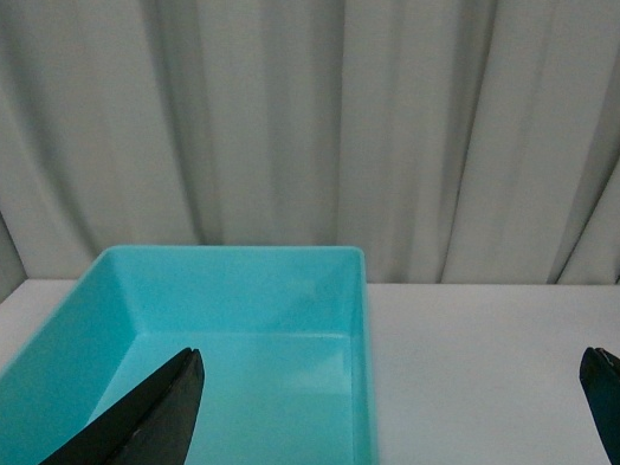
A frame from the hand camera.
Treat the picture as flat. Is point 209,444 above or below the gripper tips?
below
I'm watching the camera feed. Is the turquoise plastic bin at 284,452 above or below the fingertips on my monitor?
below
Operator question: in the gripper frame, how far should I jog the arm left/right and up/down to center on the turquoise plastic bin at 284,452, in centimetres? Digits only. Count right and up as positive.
-5.5, -25.5
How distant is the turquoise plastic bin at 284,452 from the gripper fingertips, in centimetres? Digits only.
31.0
